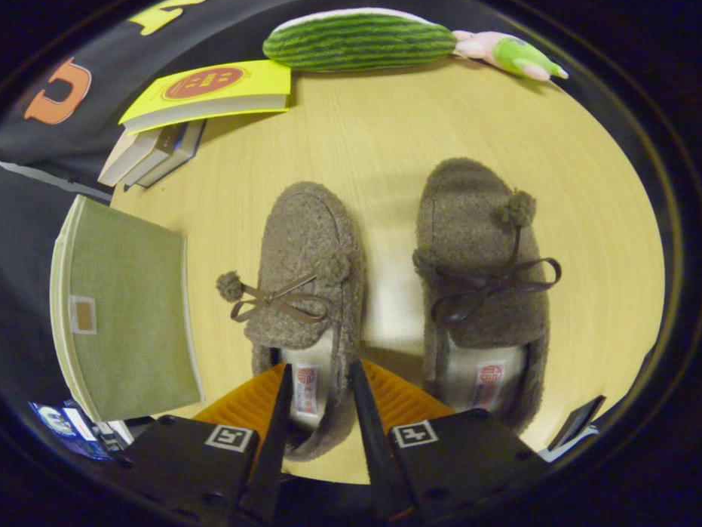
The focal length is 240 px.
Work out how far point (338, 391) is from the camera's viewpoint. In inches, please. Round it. Relative to the camera, point (338, 391) sits at a depth of 5 inches.
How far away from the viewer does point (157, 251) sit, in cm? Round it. The distance between the lens and point (157, 251) is 22 centimetres.
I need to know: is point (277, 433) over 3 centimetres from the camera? yes
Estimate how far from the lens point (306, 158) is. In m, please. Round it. In camera coordinates, point (306, 158) has a depth of 0.24 metres.
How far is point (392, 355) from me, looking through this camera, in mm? The distance between the lens and point (392, 355) is 170 millimetres.
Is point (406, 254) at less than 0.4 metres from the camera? yes
